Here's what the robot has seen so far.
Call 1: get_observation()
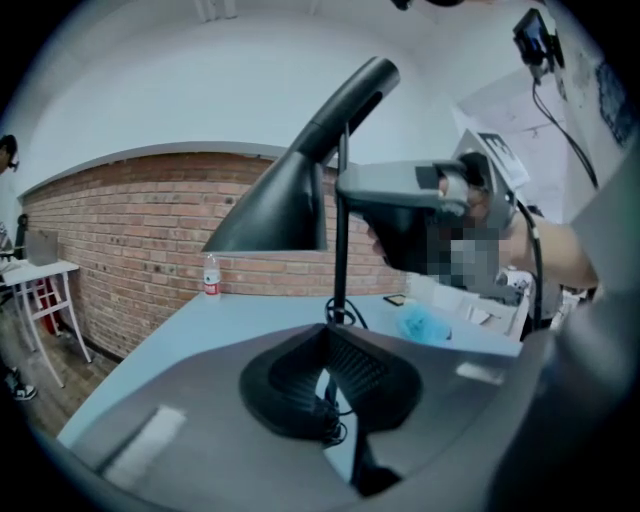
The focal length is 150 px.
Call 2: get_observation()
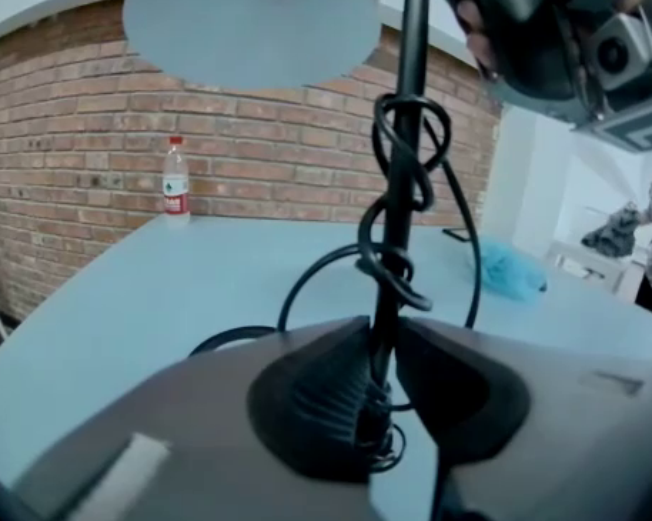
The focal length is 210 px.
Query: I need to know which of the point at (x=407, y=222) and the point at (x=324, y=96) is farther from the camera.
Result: The point at (x=324, y=96).
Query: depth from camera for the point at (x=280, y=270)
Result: Approx. 42.0 cm.
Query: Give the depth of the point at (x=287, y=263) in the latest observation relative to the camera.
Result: Approx. 44.7 cm.
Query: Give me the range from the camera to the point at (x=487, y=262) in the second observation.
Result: Approx. 40.1 cm.
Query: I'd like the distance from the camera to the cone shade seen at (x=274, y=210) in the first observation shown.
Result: Approx. 11.1 cm.
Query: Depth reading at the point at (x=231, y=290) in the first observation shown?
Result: Approx. 65.6 cm.
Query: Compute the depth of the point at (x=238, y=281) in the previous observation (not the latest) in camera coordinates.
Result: Approx. 66.1 cm.
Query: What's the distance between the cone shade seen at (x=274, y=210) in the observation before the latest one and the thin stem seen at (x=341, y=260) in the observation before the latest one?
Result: Approx. 6.8 cm.
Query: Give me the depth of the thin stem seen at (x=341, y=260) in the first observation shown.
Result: Approx. 12.8 cm.
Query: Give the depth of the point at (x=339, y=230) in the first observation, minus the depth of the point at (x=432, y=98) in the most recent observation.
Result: -42.0 cm.
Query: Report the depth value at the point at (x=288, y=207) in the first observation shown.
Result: Approx. 11.4 cm.
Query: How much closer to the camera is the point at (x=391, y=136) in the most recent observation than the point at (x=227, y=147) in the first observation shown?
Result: 42.8 cm.
